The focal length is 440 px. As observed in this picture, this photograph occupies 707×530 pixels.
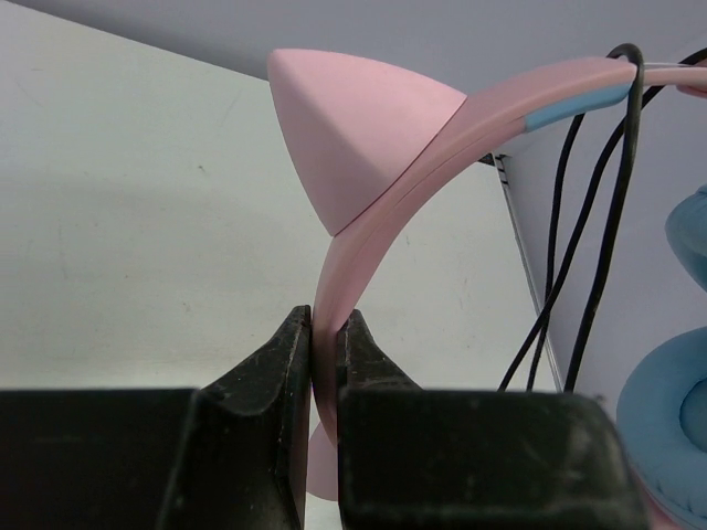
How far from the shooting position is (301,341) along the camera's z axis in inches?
4.25

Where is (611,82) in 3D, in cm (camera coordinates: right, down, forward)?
(5.9, -4.1, 9.5)

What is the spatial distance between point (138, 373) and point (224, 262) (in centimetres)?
15.3

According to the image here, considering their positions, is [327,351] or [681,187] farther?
[681,187]

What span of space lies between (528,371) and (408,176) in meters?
0.715

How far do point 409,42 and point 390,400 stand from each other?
26.59 inches

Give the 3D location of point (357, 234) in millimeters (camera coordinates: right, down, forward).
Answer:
(3, -9, 109)

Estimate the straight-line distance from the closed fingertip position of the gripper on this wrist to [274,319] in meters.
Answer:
0.378

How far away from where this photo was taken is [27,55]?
0.471 m

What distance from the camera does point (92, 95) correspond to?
1.618 ft

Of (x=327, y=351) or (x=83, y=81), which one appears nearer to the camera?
(x=327, y=351)

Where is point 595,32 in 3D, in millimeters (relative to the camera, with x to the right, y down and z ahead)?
(370, -349, 632)

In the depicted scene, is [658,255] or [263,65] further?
[658,255]

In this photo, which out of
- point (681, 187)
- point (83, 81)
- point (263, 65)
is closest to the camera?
point (83, 81)

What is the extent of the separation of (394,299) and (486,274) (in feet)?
0.714

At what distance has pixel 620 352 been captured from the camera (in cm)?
72.6

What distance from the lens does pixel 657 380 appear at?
167 millimetres

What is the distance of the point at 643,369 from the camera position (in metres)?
0.173

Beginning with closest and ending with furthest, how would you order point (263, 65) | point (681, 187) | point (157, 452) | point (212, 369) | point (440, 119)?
point (157, 452) < point (440, 119) < point (212, 369) < point (263, 65) < point (681, 187)

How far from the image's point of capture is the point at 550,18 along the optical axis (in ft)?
1.967

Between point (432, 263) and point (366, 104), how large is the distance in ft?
1.971

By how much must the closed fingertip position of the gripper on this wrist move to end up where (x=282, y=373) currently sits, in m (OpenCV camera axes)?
(-0.007, 0.004, -0.064)

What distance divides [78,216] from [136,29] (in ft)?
0.887

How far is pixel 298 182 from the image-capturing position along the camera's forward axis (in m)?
0.604

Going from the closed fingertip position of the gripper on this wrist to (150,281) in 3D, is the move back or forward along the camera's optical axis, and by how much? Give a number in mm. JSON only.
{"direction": "forward", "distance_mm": 309}

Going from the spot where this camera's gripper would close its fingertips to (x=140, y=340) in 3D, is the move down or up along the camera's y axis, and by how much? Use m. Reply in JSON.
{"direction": "down", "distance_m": 0.055}

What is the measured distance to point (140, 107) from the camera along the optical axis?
0.519 metres
